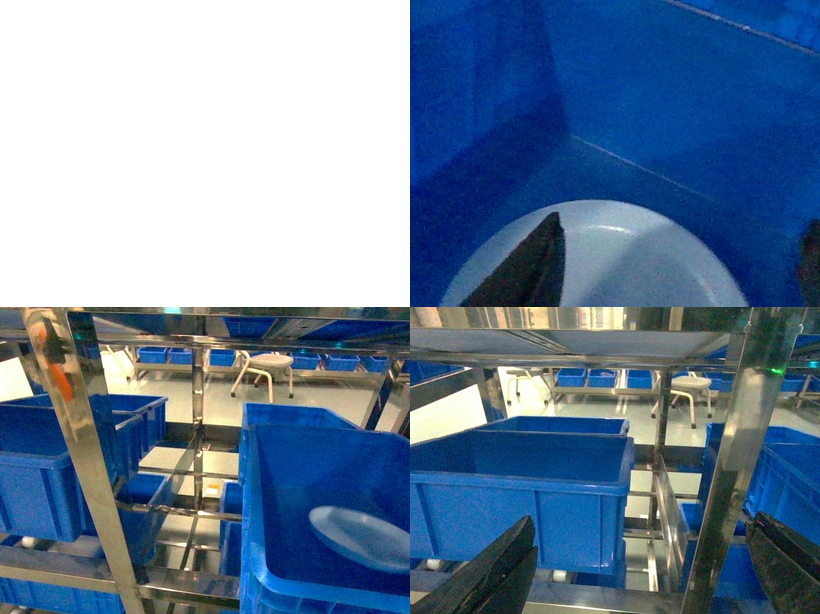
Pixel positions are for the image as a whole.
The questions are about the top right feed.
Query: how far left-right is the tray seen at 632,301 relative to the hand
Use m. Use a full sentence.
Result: I need to move sideways to line up with the tray seen at 632,301, and the move is 0.015 meters left.
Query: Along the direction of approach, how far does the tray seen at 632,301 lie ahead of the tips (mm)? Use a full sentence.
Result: Moving straight along its axis, the tool tip reaches the level of the tray seen at 632,301 after 141 millimeters.
